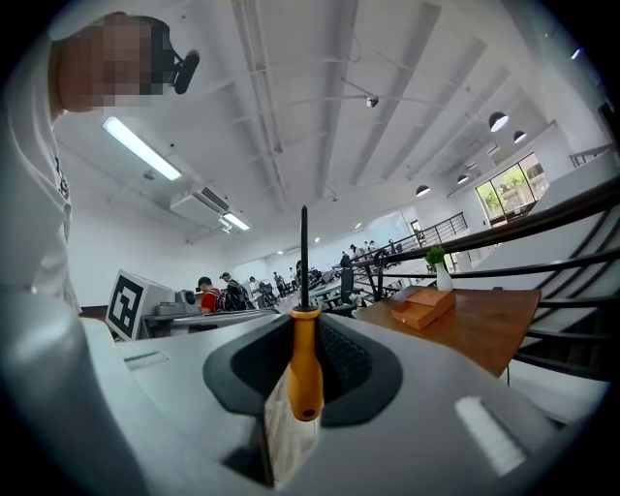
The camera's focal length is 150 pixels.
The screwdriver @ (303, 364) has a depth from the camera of 0.1 m.
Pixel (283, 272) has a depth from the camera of 5.8 m.
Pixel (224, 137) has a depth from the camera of 1.9 m.
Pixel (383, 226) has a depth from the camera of 5.5 m.
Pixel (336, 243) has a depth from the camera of 5.4 m.
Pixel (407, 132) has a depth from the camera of 3.0 m.
